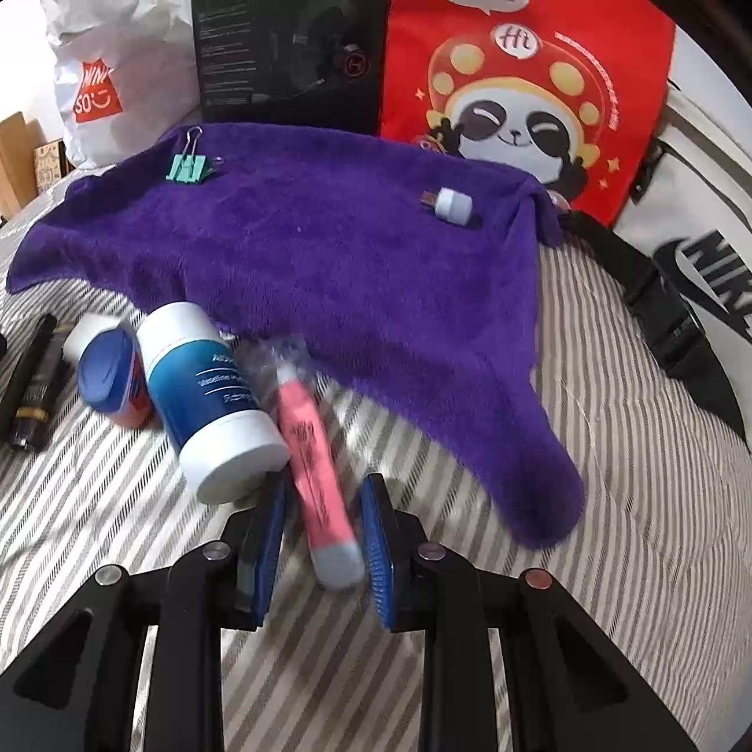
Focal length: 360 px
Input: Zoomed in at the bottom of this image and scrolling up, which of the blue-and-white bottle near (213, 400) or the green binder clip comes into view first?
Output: the blue-and-white bottle
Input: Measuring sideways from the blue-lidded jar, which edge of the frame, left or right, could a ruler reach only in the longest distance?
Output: right
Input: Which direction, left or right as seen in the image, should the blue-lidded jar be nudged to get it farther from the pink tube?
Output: left
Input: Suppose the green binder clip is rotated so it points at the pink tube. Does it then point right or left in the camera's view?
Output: right
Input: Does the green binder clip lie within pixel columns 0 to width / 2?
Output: yes
